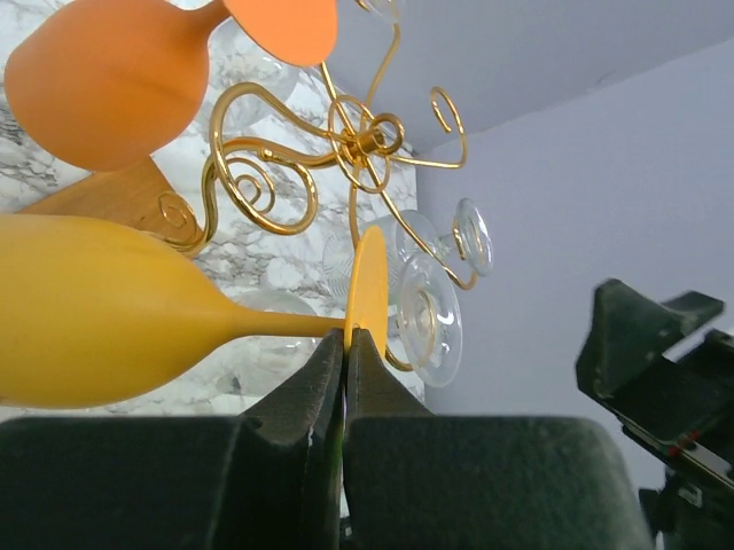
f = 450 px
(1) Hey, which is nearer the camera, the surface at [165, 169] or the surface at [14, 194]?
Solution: Pretty sure it's the surface at [14, 194].
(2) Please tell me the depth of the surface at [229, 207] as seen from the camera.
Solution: Around 57.3 centimeters.
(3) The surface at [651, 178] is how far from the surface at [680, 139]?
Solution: Close to 7.5 centimeters.
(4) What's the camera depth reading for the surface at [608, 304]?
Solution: That's 21.5 centimeters.
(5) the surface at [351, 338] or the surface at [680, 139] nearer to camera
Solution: The surface at [351, 338] is closer to the camera.
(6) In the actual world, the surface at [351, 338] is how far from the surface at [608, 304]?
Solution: Estimated: 14.7 centimeters.
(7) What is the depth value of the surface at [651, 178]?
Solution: Approximately 75.4 centimeters.
